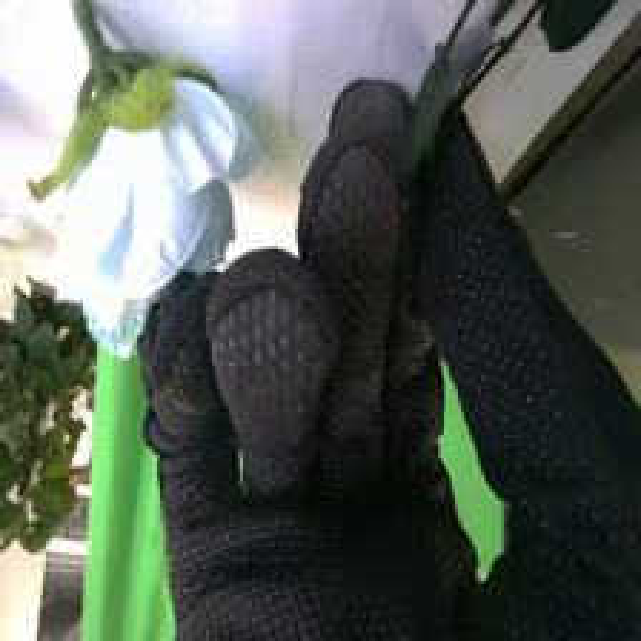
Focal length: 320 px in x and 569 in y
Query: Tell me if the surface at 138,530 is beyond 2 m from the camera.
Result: Nope.
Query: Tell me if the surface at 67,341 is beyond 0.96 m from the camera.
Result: Yep.
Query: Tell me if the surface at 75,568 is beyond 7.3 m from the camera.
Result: Nope.
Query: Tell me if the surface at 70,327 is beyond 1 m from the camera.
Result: Yep.
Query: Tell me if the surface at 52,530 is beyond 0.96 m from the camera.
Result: Yep.
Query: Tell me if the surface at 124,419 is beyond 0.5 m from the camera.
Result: Yep.
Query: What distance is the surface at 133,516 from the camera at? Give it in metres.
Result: 1.11 m.
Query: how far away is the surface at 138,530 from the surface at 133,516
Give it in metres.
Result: 0.03 m.
